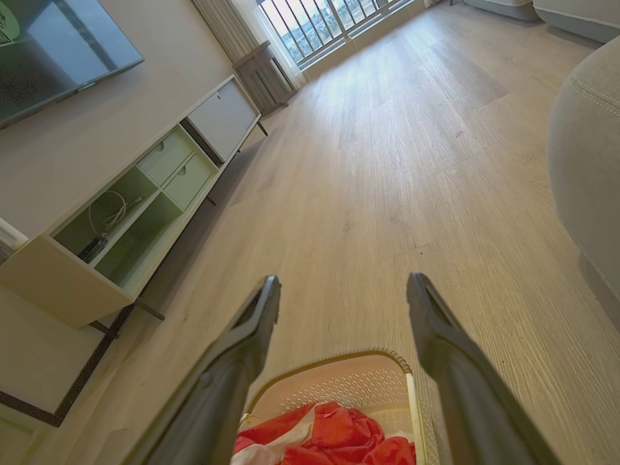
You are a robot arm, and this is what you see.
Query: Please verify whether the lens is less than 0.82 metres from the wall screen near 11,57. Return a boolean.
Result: False
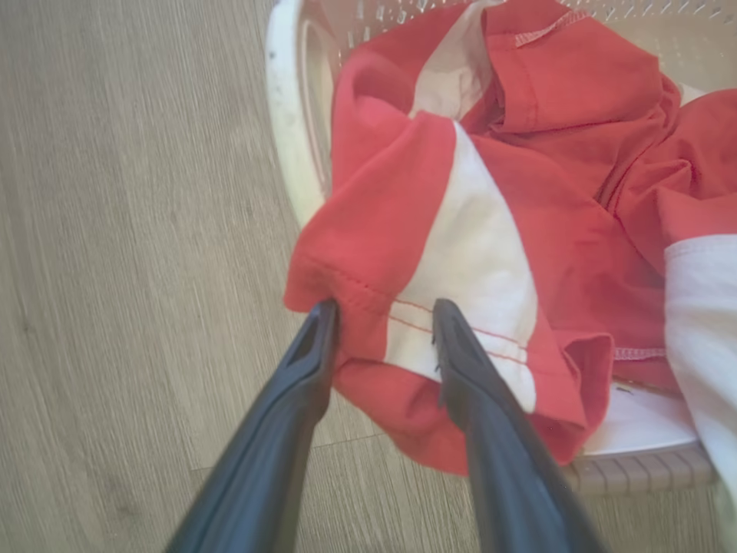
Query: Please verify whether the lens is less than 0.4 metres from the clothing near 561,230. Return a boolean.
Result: True
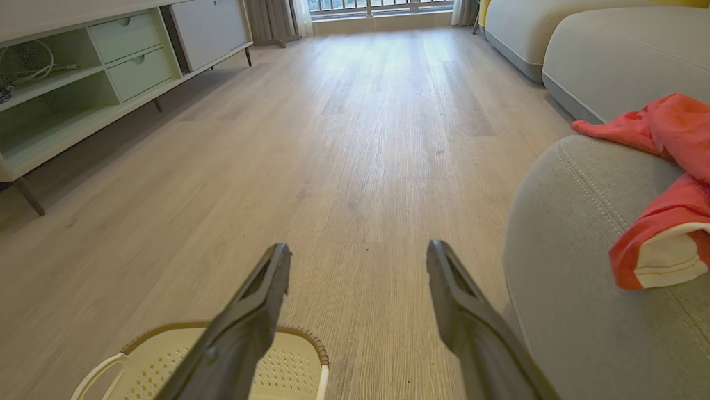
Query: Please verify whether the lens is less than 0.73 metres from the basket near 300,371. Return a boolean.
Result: True
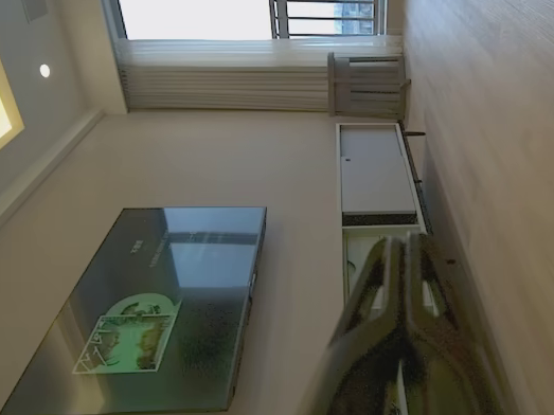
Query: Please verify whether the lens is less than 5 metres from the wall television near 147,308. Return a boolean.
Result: True
